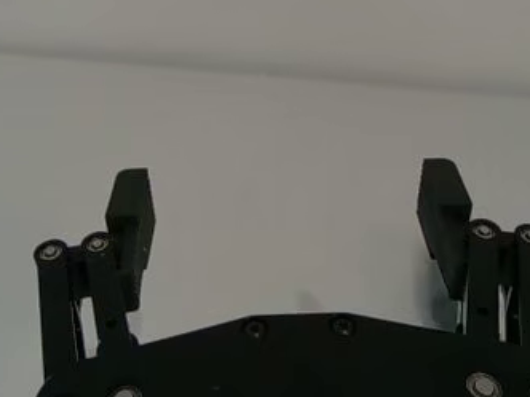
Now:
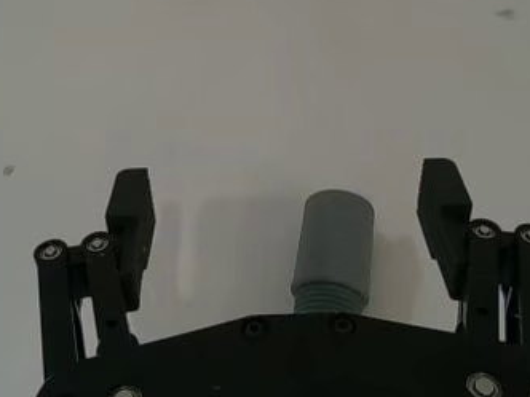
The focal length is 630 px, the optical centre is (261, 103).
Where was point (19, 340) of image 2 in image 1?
hidden
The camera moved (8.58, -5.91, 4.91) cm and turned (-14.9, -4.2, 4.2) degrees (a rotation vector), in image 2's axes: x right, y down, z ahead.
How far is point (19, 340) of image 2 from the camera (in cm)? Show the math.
Same point in image 1: hidden, so can't triangulate
Depth ~ 24.8 cm
